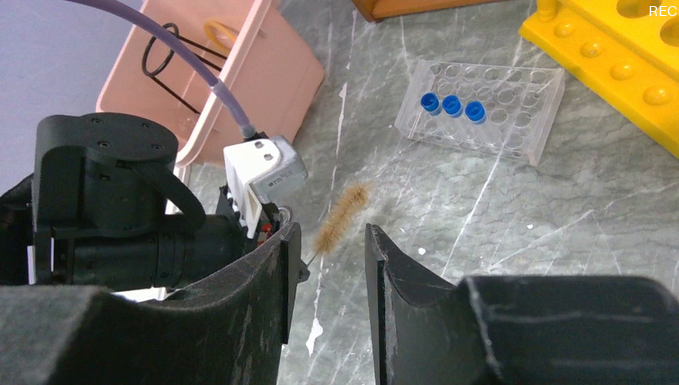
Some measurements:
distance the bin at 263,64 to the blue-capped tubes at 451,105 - 0.21 metres.
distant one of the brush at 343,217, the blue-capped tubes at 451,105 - The brush.
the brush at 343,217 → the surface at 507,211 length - 0.17 metres.
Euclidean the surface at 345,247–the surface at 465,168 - 0.15 metres.
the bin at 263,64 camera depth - 0.37 metres.
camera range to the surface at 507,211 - 0.31 metres.
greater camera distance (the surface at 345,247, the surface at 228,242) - The surface at 345,247.
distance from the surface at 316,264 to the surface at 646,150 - 0.32 metres.
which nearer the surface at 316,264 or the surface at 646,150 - The surface at 646,150.
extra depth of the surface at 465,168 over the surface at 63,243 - 0.13 metres.
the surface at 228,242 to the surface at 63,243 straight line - 0.10 metres.
